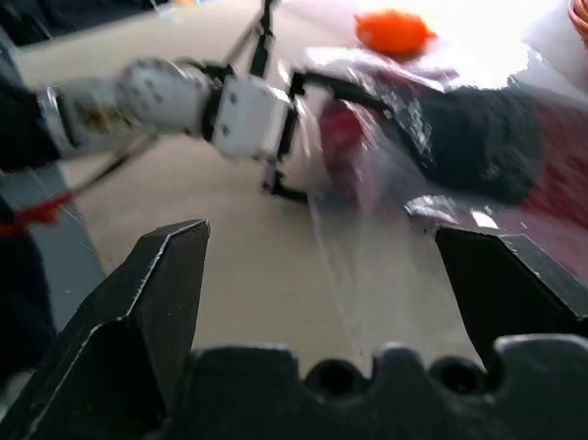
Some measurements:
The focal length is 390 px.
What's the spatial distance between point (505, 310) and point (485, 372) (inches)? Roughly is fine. Close to 1 in.
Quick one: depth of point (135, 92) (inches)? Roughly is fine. 11 in or so.
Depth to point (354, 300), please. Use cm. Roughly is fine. 24 cm.
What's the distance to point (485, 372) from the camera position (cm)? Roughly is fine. The camera is 6 cm from point (485, 372).
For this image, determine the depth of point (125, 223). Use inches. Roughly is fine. It's roughly 12 in from the lens.
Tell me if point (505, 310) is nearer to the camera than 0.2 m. Yes.
